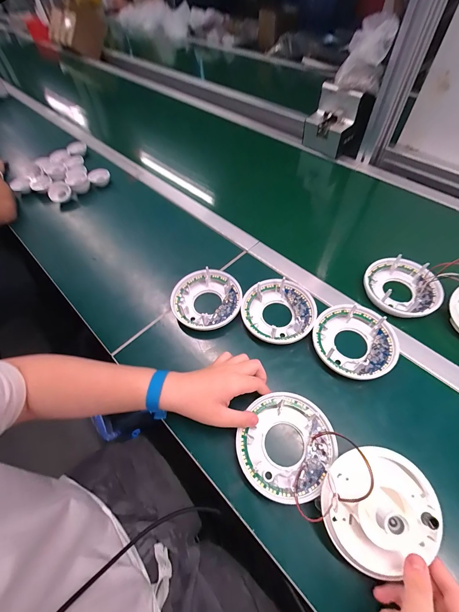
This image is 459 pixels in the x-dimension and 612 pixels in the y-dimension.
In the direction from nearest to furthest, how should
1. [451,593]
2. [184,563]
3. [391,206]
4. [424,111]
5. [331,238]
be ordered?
[451,593] → [184,563] → [424,111] → [391,206] → [331,238]

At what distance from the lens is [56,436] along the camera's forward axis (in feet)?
1.675

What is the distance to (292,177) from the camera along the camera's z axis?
1.162 meters

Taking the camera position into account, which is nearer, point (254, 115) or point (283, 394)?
point (283, 394)

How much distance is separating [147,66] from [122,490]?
1.386 m

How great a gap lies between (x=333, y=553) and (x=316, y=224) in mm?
942

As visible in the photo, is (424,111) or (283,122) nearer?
(424,111)

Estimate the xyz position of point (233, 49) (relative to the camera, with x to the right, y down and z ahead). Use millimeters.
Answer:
(17, -1186, 1249)

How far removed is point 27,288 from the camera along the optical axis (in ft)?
2.697

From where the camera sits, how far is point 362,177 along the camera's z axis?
0.797m

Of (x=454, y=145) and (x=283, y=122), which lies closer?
(x=454, y=145)

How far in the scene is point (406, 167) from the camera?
0.803 metres

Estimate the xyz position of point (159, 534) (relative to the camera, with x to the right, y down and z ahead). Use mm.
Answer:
(-106, 349, 411)

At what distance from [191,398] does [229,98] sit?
1.063 m

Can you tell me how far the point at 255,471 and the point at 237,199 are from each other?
125.0 cm

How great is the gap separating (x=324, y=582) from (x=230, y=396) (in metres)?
0.225

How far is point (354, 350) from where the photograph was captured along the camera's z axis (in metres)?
0.458

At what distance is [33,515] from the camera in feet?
0.971

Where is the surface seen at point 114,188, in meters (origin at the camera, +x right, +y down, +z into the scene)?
(-0.303, -0.310, 0.714)

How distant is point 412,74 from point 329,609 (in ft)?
3.186

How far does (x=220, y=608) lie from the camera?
37.9 cm

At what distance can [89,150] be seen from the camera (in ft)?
2.587

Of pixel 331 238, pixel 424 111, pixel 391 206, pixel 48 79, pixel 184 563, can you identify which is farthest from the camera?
pixel 48 79
